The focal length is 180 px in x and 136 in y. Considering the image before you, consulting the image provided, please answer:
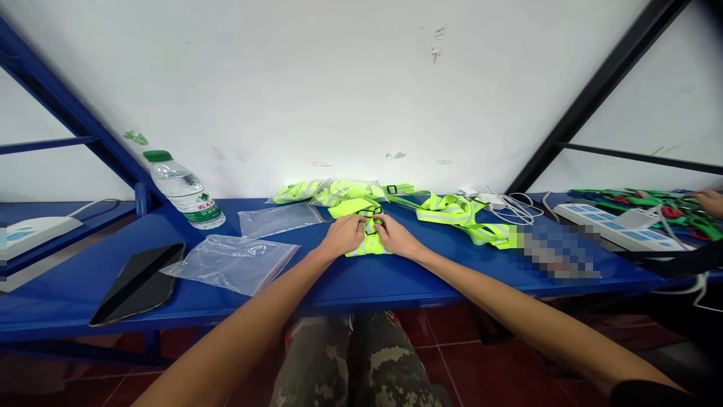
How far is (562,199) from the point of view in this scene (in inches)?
26.19

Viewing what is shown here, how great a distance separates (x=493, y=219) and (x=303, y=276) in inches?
21.70

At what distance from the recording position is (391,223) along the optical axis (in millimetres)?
361

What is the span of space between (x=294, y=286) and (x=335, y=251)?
0.09m

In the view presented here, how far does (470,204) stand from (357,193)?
0.29m

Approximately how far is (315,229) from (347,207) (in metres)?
0.10

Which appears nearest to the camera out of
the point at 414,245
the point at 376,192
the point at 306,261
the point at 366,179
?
the point at 306,261

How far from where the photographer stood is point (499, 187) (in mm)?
636

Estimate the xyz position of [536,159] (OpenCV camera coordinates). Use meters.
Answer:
(0.544, -0.185, 0.548)

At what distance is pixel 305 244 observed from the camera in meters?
0.37

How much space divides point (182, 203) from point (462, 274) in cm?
53.5

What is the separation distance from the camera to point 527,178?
594mm

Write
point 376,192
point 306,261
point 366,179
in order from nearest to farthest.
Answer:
point 306,261, point 376,192, point 366,179

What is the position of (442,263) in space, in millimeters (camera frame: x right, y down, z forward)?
(129, 124, 281)

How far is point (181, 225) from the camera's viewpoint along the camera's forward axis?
1.933 feet

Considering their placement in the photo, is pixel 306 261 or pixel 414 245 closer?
pixel 306 261

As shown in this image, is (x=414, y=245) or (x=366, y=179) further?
(x=366, y=179)

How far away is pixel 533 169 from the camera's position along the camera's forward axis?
57.1 centimetres

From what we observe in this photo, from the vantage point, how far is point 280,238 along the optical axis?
0.39m

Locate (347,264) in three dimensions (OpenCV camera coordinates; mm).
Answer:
(-27, 154, 345)

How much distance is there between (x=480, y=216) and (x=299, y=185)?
55.5 cm

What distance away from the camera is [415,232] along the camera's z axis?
1.629ft
